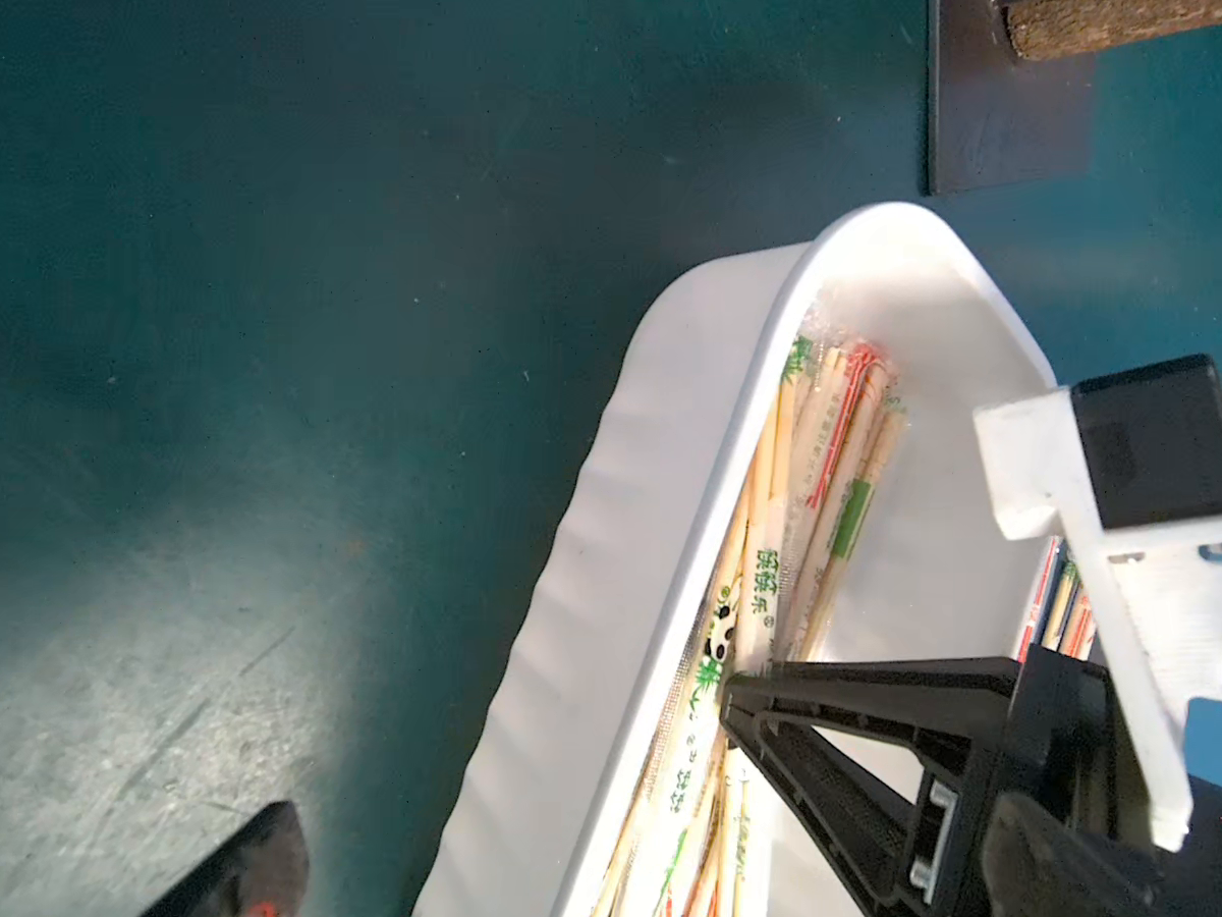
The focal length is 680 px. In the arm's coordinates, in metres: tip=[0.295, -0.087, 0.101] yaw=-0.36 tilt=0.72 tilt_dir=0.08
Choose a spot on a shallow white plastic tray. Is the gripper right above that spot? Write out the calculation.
Shallow white plastic tray: at (935, 595)
Where the gripper would land: (422, 570)
Offset right in the image ≈ 0.162 m
Offset up in the image ≈ -0.039 m
Image right, in the arm's axes = (cos(yaw), sin(yaw)) = (cos(-0.36), sin(-0.36)) = (0.936, -0.352)
Image up, in the arm's axes = (-sin(yaw), cos(yaw)) = (0.352, 0.936)
Move = offset right * image right + offset up * image up = 0.162 * (0.936, -0.352) + (-0.039) * (0.352, 0.936) = (0.138, -0.094) m
Target = tip + move = (0.295, -0.087) + (0.138, -0.094) = (0.433, -0.181) m
Length of the move = sqrt(0.138^2 + (-0.094)^2) = 0.167 m
Lined up (within 0.02 m)? 0.167 >= 0.02, so no
